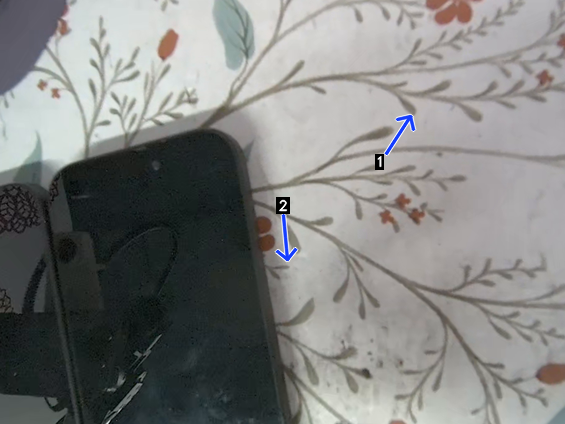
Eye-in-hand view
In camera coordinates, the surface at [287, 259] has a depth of 13.3 centimeters.
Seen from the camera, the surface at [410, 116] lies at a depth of 12.5 centimeters.
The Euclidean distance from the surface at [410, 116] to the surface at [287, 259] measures 5.5 centimeters.
